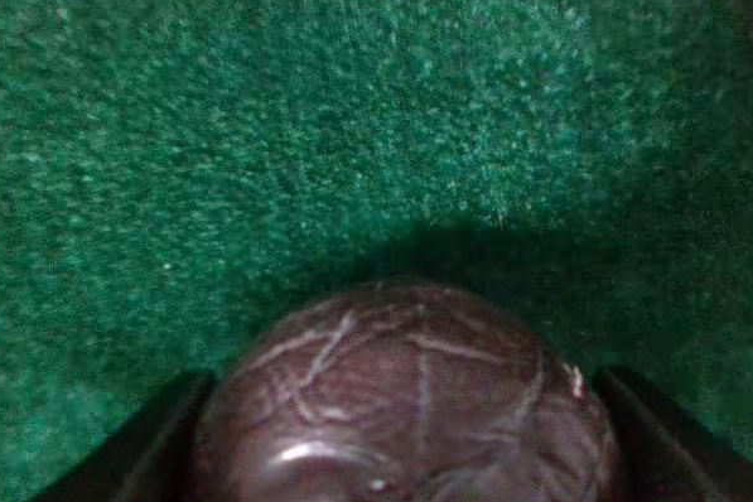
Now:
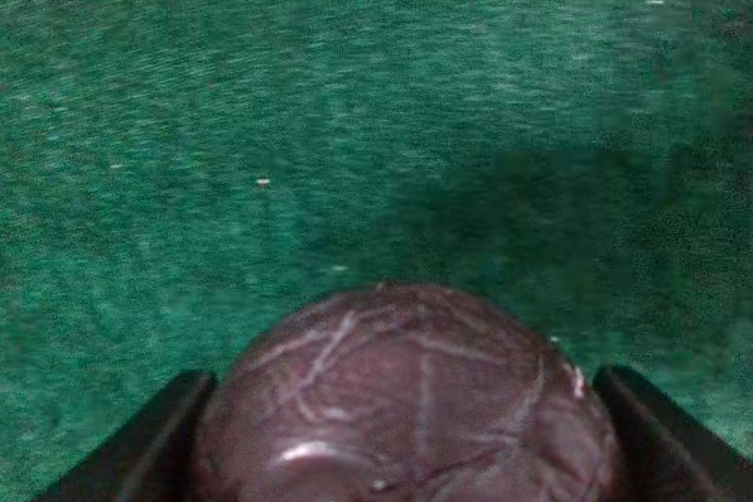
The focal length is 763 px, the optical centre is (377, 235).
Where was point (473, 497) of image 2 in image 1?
moved
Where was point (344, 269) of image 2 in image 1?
hidden
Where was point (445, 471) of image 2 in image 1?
moved
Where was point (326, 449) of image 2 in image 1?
moved
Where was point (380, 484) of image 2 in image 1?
moved
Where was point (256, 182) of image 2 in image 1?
hidden
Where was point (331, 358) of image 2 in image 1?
moved
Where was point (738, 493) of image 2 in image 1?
on the gripper
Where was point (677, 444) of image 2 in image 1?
on the gripper
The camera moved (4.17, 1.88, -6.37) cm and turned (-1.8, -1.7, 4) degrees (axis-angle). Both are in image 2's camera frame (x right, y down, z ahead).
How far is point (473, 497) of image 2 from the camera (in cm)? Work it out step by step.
Match in image 1: it moved, so can't triangulate
Depth by eye ≈ 7.8 cm
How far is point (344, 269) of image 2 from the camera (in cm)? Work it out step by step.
Match in image 1: hidden, so can't triangulate
Depth by eye ≈ 20.5 cm
